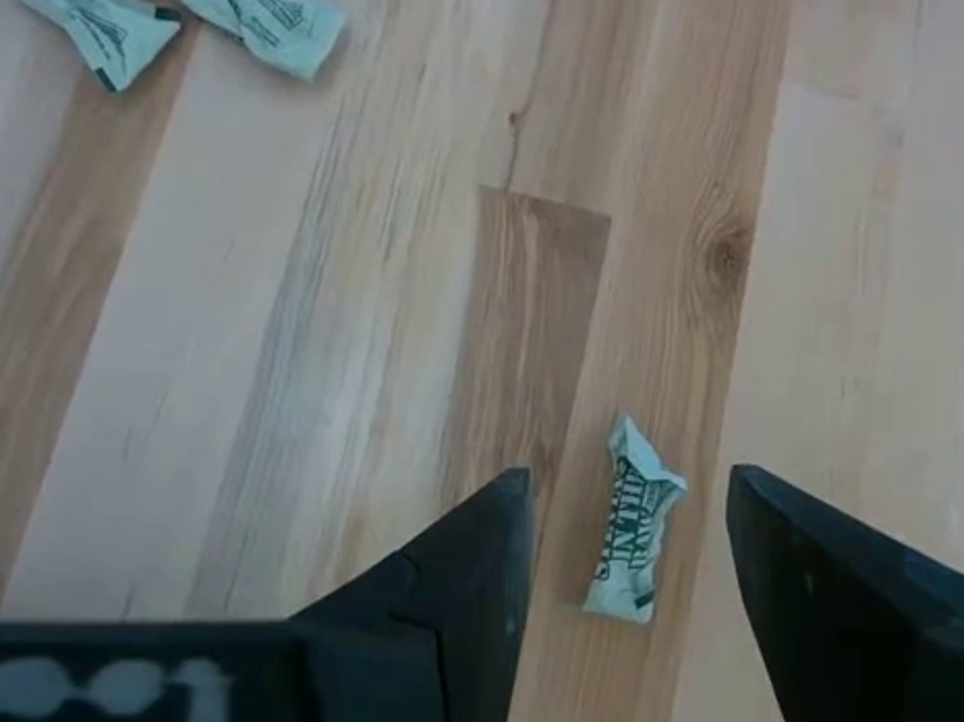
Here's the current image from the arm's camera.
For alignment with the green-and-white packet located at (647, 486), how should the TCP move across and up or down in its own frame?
Move 0.8cm right and 2.8cm down.
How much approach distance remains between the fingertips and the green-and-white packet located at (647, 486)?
5.5cm ahead.
